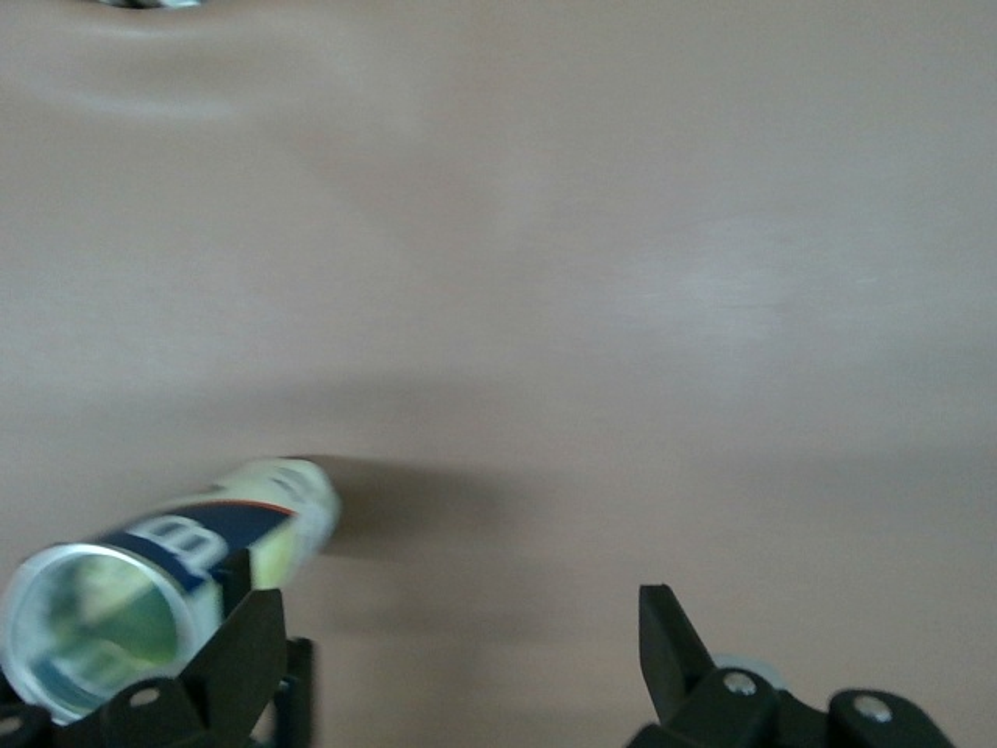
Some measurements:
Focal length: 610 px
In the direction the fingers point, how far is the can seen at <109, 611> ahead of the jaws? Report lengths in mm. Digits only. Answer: 98
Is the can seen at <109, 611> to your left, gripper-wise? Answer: Yes.
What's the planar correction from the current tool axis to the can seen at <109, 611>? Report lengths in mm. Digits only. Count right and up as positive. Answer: -163, -57
